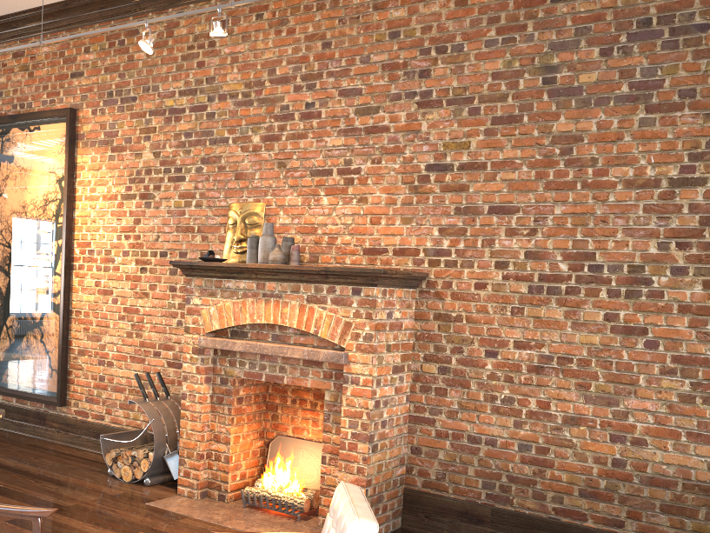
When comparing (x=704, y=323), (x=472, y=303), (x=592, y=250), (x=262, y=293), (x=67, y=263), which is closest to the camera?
(x=704, y=323)

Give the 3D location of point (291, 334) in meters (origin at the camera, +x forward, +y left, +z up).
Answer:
(5.73, 0.47, -0.51)

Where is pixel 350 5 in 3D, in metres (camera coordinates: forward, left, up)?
(6.13, 0.03, 2.00)

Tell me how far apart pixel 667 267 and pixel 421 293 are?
1725mm

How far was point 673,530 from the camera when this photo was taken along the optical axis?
15.0 ft

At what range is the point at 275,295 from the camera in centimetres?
570

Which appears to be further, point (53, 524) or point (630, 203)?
point (53, 524)

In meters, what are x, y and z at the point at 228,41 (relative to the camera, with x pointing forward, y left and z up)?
(6.82, 1.08, 1.93)

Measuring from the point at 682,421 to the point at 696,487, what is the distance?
15.9 inches

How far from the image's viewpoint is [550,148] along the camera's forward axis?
17.0 ft

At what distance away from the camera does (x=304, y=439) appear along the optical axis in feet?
20.1

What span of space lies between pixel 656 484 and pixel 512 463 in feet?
3.12

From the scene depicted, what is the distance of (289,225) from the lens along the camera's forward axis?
20.9 ft

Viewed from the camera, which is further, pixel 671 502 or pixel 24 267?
pixel 24 267

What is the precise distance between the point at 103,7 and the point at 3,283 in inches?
122

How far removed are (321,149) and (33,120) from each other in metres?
3.73

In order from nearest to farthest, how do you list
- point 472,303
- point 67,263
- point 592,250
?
point 592,250
point 472,303
point 67,263

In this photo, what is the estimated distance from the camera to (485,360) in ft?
17.5

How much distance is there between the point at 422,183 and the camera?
569cm

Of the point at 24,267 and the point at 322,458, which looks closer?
the point at 322,458

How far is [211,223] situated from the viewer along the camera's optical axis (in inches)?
269

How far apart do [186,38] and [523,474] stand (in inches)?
188

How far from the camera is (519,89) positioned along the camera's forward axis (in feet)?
17.5
